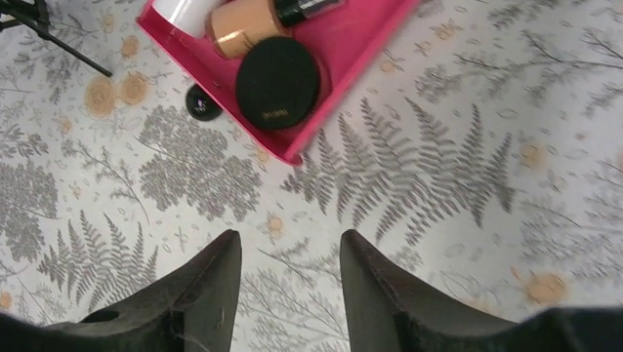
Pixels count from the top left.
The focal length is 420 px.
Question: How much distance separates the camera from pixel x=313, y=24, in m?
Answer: 0.303 m.

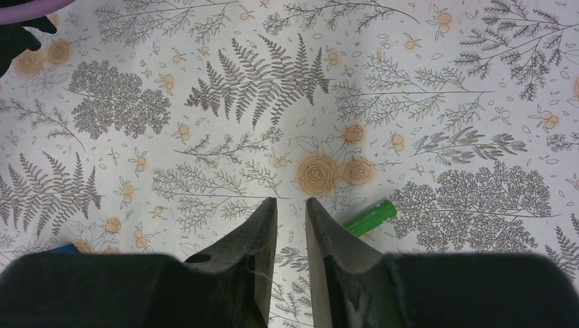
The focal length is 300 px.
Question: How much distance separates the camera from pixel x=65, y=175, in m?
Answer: 0.341 m.

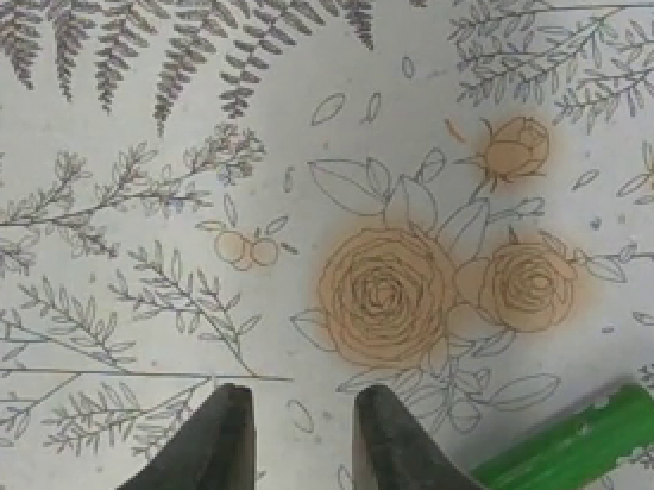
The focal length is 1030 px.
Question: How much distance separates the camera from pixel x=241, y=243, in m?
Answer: 0.307 m.

